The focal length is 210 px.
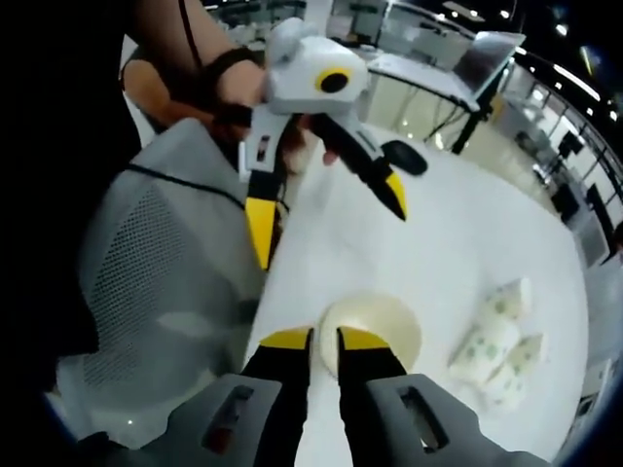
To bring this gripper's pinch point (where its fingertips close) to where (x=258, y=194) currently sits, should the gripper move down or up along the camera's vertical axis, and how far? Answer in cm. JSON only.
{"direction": "up", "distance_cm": 8.4}

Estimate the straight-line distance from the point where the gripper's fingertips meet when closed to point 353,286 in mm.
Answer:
110

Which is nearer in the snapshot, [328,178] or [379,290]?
[379,290]

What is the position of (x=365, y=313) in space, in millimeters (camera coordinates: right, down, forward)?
(32, 57, 142)

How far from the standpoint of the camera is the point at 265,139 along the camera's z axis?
0.464ft

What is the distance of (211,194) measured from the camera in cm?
18.9

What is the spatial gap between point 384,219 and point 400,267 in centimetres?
7.4

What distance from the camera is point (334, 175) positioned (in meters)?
0.321

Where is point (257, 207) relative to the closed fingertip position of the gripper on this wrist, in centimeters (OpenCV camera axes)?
(-5.4, -7.5, 0.4)

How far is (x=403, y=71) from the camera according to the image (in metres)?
0.329

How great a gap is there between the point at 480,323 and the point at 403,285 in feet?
0.426

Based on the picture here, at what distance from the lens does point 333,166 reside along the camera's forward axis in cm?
33.2

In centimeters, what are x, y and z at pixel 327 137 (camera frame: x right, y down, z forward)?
(0.6, -10.1, 19.3)

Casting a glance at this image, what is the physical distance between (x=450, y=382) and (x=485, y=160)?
3.026m

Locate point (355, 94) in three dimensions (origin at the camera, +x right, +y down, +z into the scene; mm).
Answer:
(29, -120, 143)

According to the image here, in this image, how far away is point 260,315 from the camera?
0.208 meters

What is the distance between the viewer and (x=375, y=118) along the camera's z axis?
67.75 inches

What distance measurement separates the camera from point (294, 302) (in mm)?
220

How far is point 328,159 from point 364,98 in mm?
1873

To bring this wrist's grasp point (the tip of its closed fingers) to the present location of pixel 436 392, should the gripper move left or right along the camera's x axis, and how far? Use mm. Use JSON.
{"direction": "right", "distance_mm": 26}

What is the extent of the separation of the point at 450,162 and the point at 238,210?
0.453 metres

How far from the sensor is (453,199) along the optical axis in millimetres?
330

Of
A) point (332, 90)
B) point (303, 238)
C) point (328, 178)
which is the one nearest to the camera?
point (332, 90)

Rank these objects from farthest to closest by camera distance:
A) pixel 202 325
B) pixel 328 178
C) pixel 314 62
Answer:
pixel 328 178 → pixel 202 325 → pixel 314 62

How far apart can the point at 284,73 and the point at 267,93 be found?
0.032 m

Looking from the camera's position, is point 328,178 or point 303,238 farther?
point 328,178
